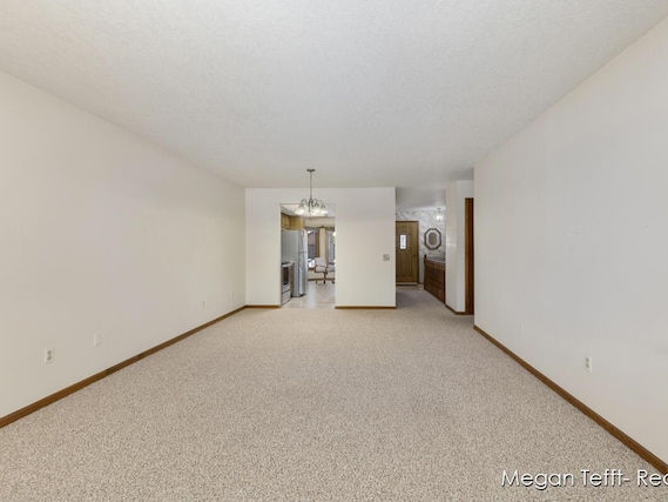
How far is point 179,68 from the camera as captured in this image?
207 centimetres

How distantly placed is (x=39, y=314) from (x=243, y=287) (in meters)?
3.67

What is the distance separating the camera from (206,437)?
1930mm

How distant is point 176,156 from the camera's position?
4001mm

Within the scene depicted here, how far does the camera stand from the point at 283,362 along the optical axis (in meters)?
3.21

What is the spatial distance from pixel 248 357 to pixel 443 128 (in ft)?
11.1

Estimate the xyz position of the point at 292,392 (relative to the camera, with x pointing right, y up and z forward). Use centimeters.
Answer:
(-35, -124, 253)

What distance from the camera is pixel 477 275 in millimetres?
4229

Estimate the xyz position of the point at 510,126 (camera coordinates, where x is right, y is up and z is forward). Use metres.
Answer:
(1.86, 1.31, 2.89)

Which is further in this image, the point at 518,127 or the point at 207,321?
the point at 207,321

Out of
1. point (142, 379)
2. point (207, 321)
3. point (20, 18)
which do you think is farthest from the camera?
point (207, 321)

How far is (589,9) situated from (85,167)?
394 centimetres

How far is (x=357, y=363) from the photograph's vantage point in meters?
3.14

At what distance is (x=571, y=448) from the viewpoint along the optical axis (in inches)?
66.8

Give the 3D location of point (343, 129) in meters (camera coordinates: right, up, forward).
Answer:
(0.12, 1.30, 3.04)

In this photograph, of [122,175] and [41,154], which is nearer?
[41,154]

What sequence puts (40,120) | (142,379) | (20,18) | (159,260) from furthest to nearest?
(159,260)
(142,379)
(40,120)
(20,18)

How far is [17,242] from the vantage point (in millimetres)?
2271

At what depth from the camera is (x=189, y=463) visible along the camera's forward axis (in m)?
1.70

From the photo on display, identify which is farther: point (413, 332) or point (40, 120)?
point (413, 332)

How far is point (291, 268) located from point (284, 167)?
326 centimetres

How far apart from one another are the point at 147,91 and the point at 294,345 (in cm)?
308

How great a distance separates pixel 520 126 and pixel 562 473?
2.97 metres
